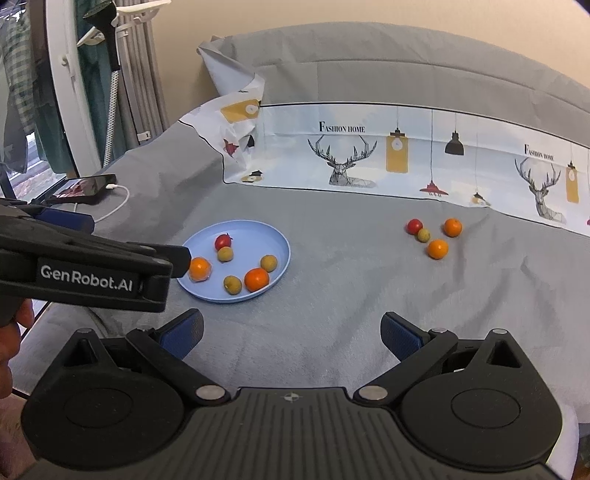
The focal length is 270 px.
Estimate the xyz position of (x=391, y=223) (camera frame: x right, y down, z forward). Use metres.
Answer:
(0.200, -0.049, 0.535)

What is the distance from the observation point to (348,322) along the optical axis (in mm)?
363

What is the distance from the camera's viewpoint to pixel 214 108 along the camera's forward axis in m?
0.661

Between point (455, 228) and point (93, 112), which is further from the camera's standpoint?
point (93, 112)

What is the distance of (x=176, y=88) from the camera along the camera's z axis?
94.0 cm

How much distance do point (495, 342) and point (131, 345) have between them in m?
0.120

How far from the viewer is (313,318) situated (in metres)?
0.375

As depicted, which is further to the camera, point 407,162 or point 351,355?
point 407,162

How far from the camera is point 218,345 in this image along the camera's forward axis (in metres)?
0.345

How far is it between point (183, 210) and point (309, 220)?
0.265 m

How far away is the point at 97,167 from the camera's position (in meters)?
0.943

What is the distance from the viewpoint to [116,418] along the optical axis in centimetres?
4.1

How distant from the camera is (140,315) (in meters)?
0.379

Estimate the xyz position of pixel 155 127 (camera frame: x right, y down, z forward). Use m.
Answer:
(-0.577, -0.507, 0.978)

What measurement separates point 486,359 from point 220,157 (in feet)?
2.217

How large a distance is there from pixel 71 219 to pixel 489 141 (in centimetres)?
86.0

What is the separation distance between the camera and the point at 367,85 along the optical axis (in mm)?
626

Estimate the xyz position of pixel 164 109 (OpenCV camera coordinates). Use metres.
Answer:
(-0.558, -0.600, 0.997)

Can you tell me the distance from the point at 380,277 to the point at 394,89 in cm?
51.7

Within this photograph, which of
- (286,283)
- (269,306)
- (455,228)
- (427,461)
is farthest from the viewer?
(455,228)

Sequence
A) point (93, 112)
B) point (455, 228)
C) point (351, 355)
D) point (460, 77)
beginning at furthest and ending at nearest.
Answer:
point (93, 112) > point (460, 77) > point (455, 228) > point (351, 355)

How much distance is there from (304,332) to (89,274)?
1.008 feet

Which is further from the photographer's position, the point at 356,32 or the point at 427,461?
the point at 356,32
